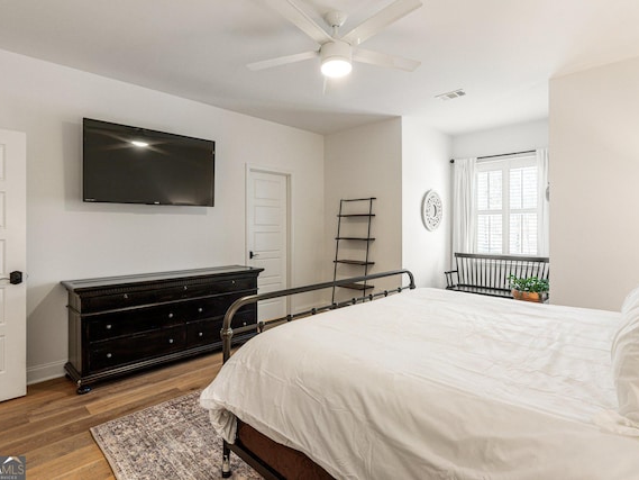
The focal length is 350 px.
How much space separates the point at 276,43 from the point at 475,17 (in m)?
1.42

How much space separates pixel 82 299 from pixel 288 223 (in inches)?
110

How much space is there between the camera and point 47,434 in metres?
2.19

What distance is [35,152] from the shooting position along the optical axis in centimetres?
293

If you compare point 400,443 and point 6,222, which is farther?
point 6,222

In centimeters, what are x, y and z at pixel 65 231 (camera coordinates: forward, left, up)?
(309, 224, 8)

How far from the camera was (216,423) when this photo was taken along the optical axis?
170 cm

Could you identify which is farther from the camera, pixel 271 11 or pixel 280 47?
pixel 280 47

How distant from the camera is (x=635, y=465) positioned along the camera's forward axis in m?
0.81

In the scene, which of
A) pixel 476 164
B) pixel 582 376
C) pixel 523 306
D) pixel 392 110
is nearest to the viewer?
pixel 582 376

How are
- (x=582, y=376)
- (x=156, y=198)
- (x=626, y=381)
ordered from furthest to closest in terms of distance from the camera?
(x=156, y=198)
(x=582, y=376)
(x=626, y=381)

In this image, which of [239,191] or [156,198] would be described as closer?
[156,198]

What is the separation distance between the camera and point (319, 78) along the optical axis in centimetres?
336

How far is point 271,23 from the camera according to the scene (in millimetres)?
2453

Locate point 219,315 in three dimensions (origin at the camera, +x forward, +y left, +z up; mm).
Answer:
(3582, 1019, -764)

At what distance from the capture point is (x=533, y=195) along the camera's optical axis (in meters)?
4.85

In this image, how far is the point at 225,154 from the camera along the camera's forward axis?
4.23 meters

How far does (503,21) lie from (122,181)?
3.33 m

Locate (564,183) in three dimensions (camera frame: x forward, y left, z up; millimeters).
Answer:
(3333, -2272, 523)

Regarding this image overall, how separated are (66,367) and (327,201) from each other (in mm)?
3725

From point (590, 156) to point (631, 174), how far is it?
0.34 m

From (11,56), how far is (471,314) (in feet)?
13.0

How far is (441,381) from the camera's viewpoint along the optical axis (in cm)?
118
